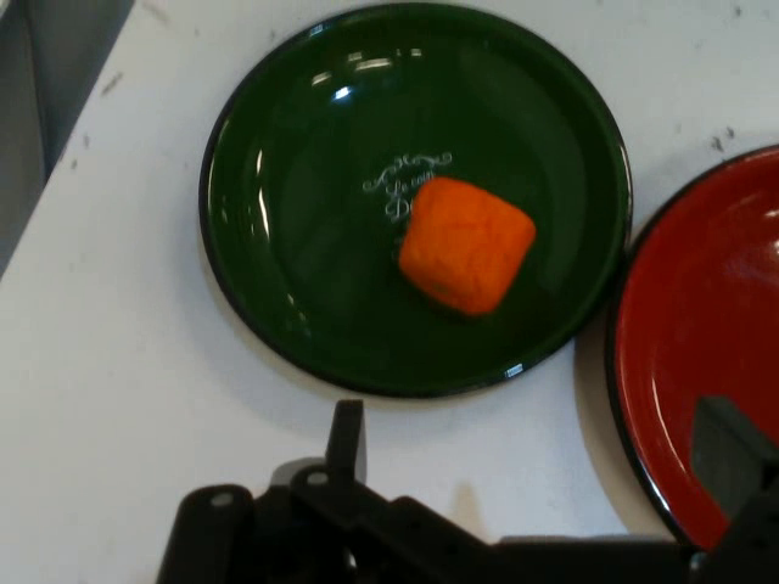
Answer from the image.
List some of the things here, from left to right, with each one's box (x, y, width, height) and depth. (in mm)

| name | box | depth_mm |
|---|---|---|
| green plate | [200, 4, 432, 394] | 419 |
| orange cube | [399, 178, 138, 137] | 346 |
| red plate | [606, 147, 173, 402] | 374 |

